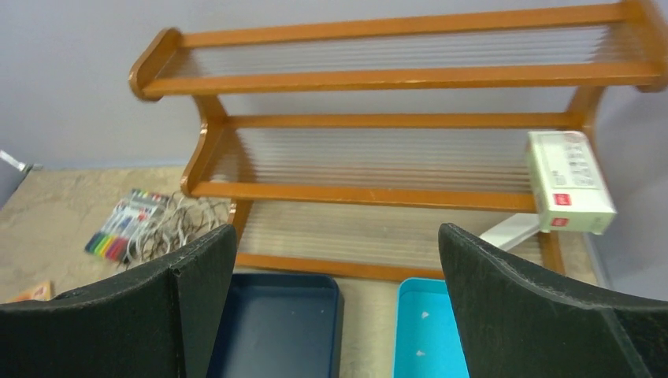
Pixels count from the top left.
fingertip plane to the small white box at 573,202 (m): 0.109
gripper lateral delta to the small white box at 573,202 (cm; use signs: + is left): -21.9
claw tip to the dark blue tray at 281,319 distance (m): 0.391
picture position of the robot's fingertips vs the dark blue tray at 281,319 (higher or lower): higher
